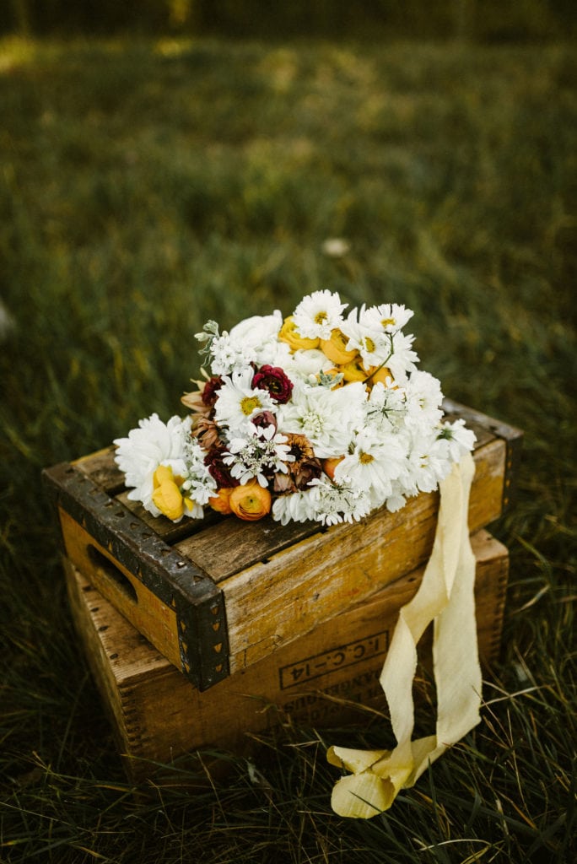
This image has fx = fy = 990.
The estimated distance from the wooden crate seen at (x=251, y=564) to the stacked wooden crate seen at (x=256, y=605) is 0.038 m.
The camera is separated from the pale yellow silk ribbon by 0.957 m.
The segment joining the crate handle cutout seen at (x=111, y=572) and the bouquet of flowers seen at (x=298, y=423) has a length of 0.256 m.
